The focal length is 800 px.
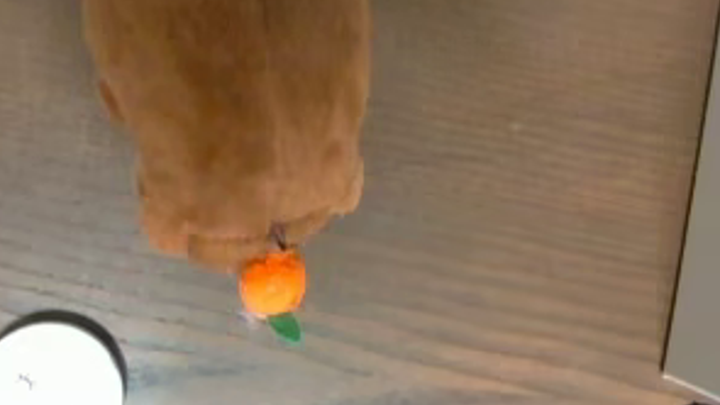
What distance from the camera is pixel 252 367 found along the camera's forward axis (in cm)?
28.5

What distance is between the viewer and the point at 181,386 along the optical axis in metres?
0.28

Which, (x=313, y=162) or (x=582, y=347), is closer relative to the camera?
(x=313, y=162)

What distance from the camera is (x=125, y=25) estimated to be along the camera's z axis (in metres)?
0.20

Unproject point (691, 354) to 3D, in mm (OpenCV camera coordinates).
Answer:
(120, 56, 307)

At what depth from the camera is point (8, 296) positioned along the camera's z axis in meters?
0.26

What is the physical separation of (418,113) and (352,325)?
81 mm

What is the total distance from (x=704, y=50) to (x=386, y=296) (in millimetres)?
157

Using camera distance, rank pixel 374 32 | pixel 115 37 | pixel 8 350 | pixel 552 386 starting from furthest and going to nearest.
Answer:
1. pixel 552 386
2. pixel 374 32
3. pixel 8 350
4. pixel 115 37

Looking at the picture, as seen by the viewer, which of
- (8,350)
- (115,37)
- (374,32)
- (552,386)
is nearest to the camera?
(115,37)

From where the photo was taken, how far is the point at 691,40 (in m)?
0.32

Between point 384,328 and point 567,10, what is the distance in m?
0.14

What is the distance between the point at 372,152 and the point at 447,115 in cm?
3.2

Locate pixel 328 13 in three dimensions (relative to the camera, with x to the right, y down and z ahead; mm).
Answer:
(-9, -49, 205)

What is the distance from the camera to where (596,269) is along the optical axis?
0.31 metres

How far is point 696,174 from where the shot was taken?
0.32m

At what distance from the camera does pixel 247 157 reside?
0.21 m

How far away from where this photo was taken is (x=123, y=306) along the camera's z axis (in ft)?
0.90

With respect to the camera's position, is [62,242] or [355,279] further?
[355,279]

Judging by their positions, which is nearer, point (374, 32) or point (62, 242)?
point (62, 242)

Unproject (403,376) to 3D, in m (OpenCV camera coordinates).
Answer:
(0.015, 0.064, 0.298)

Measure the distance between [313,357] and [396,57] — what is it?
11.4 cm

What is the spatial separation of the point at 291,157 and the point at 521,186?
0.12m
